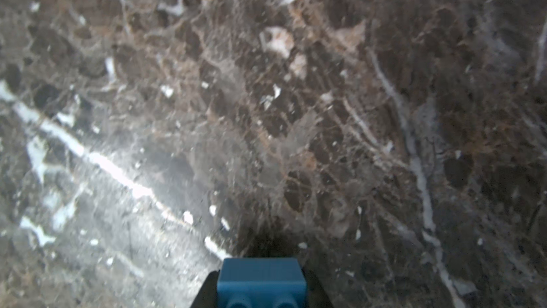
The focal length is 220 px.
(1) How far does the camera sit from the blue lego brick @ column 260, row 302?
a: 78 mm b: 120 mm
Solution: a
